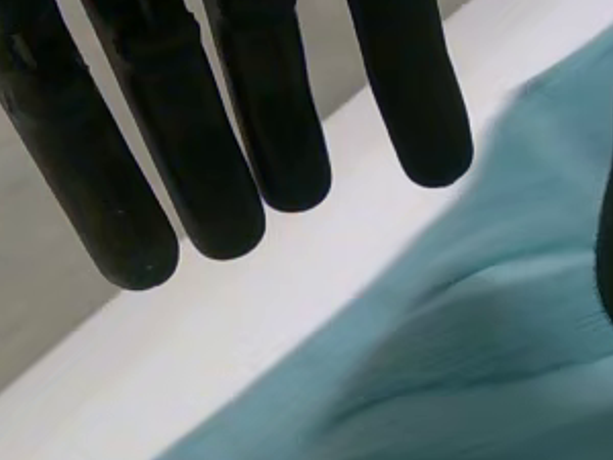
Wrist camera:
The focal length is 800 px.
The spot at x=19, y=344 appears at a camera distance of 56.6 cm.
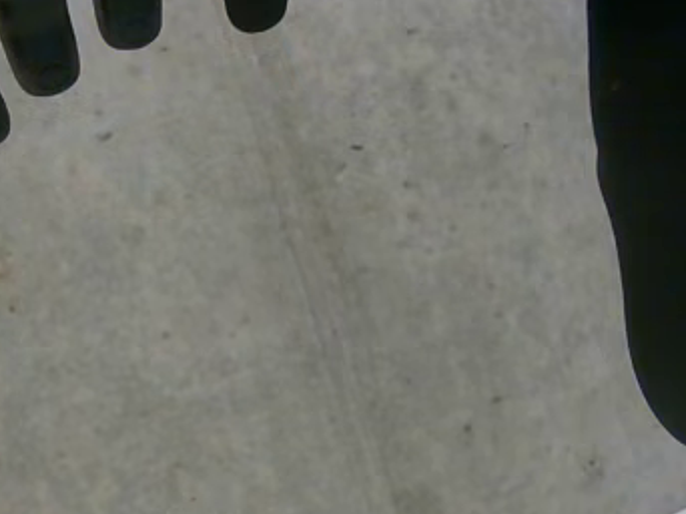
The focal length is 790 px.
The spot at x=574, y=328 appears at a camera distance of 77.2 cm.
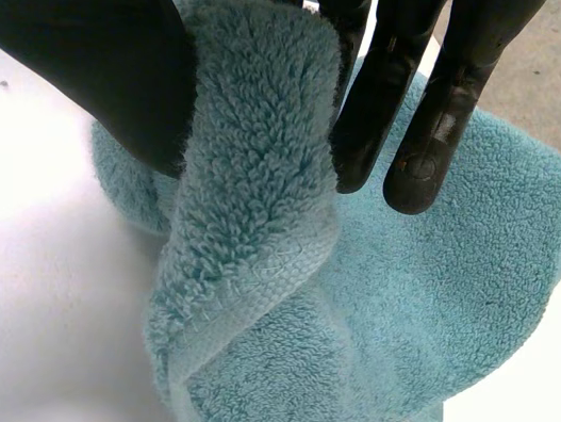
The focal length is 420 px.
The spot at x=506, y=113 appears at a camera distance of 68.5 cm.
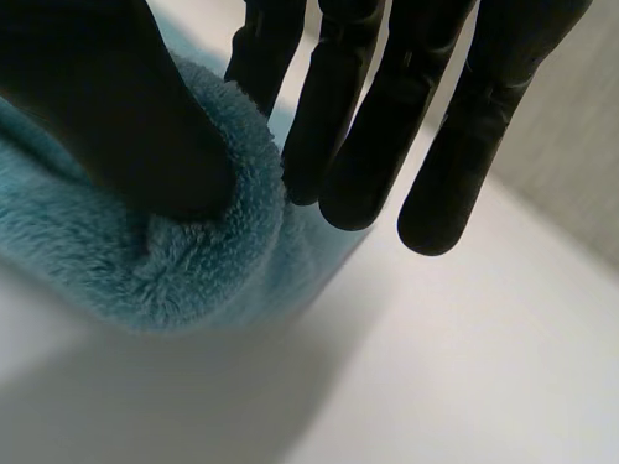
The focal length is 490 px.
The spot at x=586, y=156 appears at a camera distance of 55.3 cm.
